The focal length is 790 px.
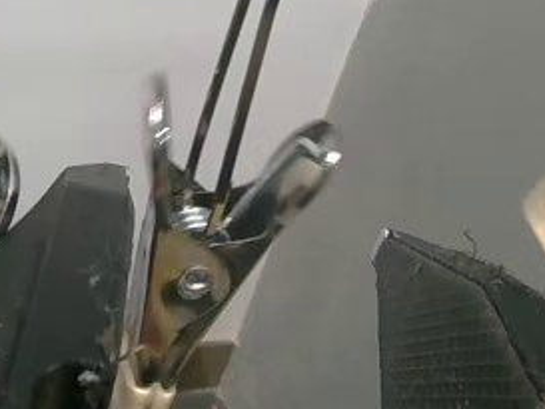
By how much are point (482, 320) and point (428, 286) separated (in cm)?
1.3

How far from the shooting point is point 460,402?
82mm

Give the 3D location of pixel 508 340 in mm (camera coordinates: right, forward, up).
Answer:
(23, 78, -13)

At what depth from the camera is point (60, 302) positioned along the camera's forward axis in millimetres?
70

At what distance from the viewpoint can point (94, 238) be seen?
8.0cm

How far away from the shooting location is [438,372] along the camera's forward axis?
0.087m

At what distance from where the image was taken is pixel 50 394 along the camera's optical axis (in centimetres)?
6.5

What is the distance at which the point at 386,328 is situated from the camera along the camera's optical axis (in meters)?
0.102

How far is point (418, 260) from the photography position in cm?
10.0

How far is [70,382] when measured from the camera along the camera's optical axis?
0.215 feet

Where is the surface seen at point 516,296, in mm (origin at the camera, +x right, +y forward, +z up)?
(26, 86, -10)

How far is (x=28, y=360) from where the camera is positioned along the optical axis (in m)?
0.064

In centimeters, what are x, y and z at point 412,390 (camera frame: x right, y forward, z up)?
(1.6, 9.1, -2.1)
